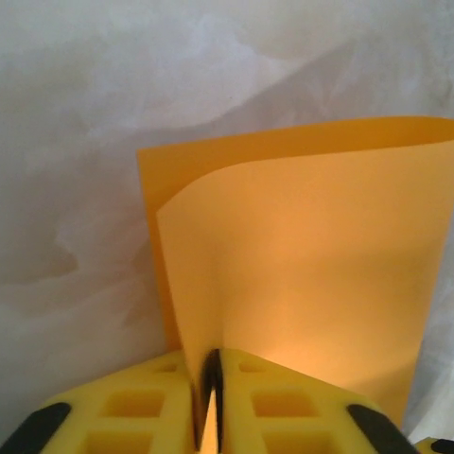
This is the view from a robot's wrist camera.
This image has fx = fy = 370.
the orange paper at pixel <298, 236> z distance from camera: 11 cm
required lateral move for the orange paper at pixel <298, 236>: right
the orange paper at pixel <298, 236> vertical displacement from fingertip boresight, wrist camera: 2 cm up
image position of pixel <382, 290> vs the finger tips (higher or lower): higher
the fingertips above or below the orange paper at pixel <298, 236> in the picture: below
